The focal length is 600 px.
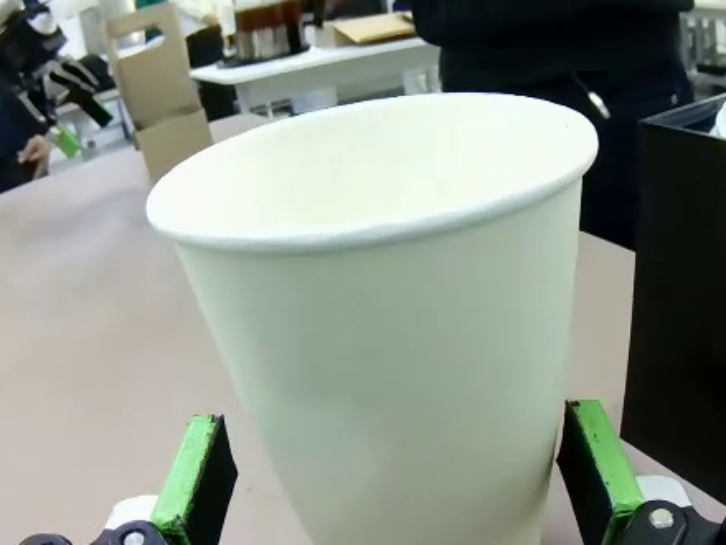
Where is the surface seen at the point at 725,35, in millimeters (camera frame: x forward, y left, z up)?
(4283, -3151, 2078)

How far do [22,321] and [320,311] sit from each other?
47.4cm

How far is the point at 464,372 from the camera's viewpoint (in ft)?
0.300

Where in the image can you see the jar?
[261,4]

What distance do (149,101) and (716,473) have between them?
699 millimetres

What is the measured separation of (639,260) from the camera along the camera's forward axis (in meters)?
0.203

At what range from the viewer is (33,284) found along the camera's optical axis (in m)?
0.523

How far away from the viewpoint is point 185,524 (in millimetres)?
99

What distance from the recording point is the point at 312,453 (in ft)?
0.346

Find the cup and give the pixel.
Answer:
(393, 322)

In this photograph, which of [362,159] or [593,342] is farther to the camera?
[593,342]

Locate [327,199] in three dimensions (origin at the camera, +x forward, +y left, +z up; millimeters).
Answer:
(136, 8, 17)

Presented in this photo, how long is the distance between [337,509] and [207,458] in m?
0.029

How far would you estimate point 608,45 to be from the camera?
49.5 centimetres

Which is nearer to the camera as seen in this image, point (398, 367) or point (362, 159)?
point (398, 367)

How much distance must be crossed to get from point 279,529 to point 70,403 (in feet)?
0.601

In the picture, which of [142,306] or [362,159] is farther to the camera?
[142,306]

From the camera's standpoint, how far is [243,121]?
1.014 m

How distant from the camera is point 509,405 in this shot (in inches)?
3.94
